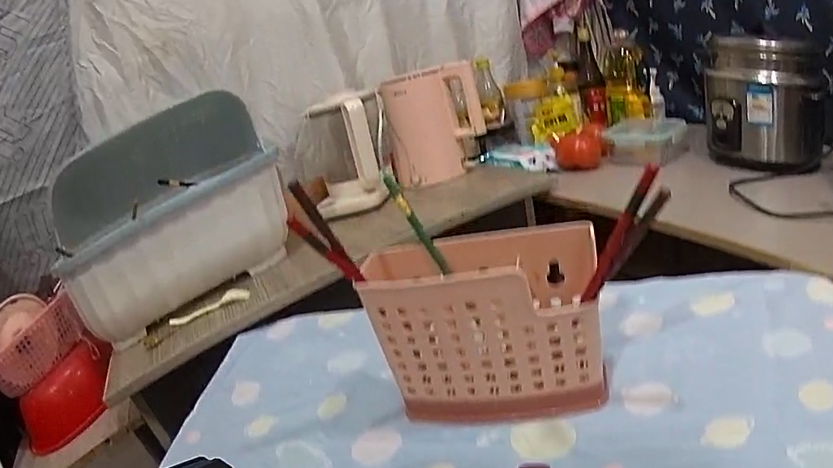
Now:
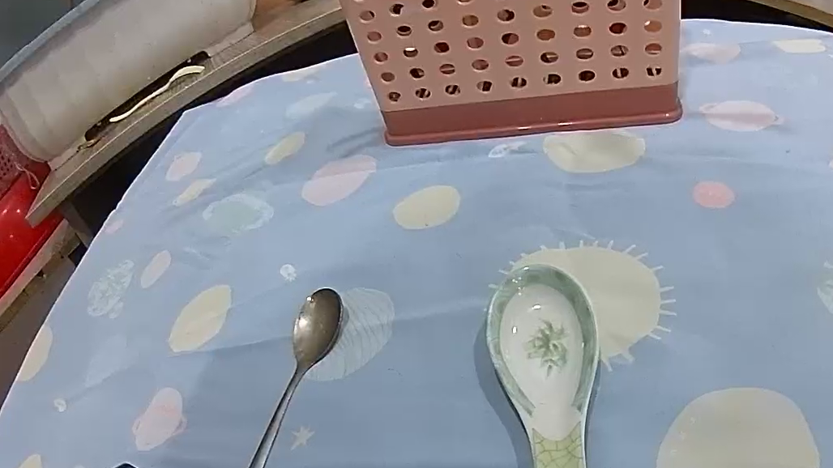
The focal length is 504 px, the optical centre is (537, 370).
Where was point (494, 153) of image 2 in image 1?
[479, 441]
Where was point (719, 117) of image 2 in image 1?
[633, 401]
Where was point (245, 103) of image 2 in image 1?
[290, 341]
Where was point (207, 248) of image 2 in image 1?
out of view
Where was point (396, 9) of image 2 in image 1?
[411, 339]
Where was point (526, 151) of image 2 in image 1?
[499, 441]
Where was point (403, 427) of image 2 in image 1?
out of view
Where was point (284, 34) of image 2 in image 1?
[317, 277]
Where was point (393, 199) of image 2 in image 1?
out of view
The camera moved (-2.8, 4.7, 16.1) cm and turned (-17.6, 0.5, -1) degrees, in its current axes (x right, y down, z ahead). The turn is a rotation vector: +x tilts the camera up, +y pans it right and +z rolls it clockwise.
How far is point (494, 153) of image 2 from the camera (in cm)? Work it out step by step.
Same point in image 1: (479, 441)
Lens distortion: too large to triangulate
Estimated depth ≈ 25.6 cm
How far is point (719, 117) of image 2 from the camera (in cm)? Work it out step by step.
Same point in image 1: (633, 401)
Lens distortion: too large to triangulate
Estimated depth ≈ 25.4 cm
